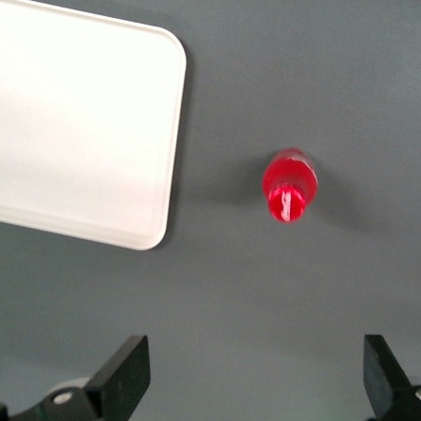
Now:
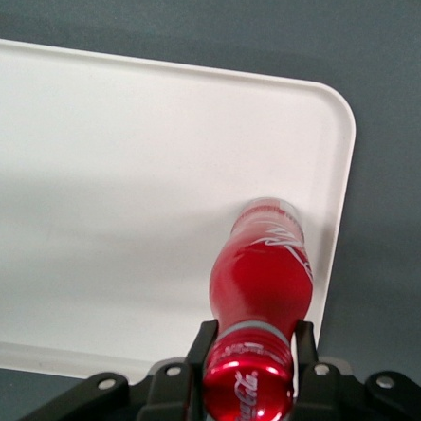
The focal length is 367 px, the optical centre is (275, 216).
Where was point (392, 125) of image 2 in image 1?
[215, 62]
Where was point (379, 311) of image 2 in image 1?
[212, 193]
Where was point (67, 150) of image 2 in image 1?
[4, 65]
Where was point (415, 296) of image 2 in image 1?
[236, 184]
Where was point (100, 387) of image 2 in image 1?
on the gripper
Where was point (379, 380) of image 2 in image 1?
on the gripper
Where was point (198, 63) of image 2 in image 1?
[89, 12]
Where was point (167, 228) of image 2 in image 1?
[70, 124]
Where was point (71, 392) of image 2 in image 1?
on the gripper
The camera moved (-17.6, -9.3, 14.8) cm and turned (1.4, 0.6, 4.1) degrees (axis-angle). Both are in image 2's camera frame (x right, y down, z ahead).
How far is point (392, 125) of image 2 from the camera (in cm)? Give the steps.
Same point in image 1: (215, 62)
Lens distortion: small
Corrected for the turn = (215, 62) rotated by (-1.4, -0.6, -4.1) degrees = (201, 77)
Disparity in x = 201 − 392 = -191 px
Pixels from centre = 201 − 275 = -74 px
Depth = (focal length × move right − pixels from centre × move ahead) / disparity = (367 × (-17.6) − (-74) × 14.8) / (-191) = (-6459.2 − (-1095.2)) / (-191) = -5364 / (-191) = 28.1 cm
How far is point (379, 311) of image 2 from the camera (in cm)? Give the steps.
Same point in image 1: (212, 193)
Lens distortion: small
Corrected for the turn = (212, 193) rotated by (-1.4, -0.6, -4.1) degrees = (207, 207)
Disparity in x = 207 − 379 = -172 px
Pixels from centre = 207 − 275 = -68 px
Depth = (focal length × move right − pixels from centre × move ahead) / disparity = (367 × (-17.6) − (-68) × 14.8) / (-172) = (-6459.2 − (-1006.4)) / (-172) = -5452.8 / (-172) = 31.7 cm
